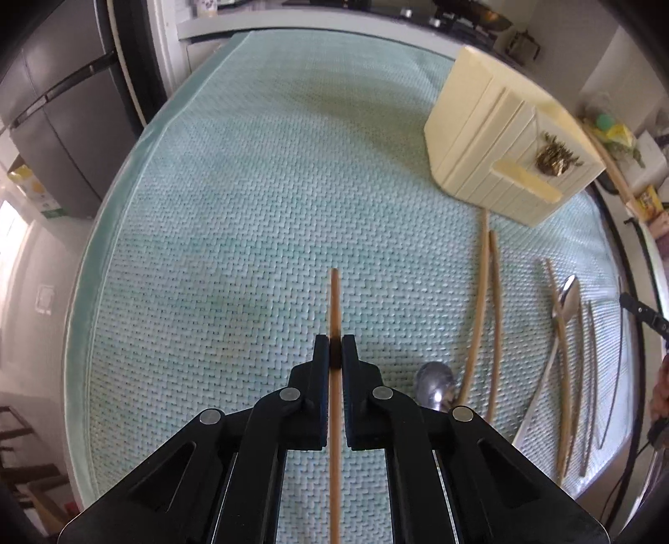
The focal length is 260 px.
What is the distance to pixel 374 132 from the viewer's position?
0.245 metres

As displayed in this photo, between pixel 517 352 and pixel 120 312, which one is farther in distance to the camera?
pixel 517 352

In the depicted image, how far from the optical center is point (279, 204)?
19.4 cm

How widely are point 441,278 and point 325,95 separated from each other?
26.0 cm

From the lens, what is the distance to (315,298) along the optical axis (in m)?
0.170

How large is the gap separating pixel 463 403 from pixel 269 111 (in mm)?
329

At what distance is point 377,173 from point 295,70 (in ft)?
0.799

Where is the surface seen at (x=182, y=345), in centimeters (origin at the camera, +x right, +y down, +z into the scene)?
(-9.9, 4.4, 14.5)

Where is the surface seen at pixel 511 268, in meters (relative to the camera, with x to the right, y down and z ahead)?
(0.167, -0.009, 0.201)

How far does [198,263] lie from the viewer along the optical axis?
0.548 ft

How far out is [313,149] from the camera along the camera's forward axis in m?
0.222

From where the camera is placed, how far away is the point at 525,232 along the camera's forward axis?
0.224 m

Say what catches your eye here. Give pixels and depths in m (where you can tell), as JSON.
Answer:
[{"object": "cream ribbed utensil holder", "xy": [501, 154], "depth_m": 0.159}, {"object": "green woven mat", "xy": [250, 209], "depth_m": 0.190}, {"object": "wooden chopstick", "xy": [334, 301], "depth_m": 0.144}, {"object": "grey fridge", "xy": [54, 117]}]

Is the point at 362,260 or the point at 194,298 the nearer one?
the point at 194,298

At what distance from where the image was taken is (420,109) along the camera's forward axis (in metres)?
0.287

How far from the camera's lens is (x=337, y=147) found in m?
0.227

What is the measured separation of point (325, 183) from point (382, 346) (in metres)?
0.137

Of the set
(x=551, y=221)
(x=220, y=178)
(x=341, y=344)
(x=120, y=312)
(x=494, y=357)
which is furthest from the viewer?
(x=551, y=221)
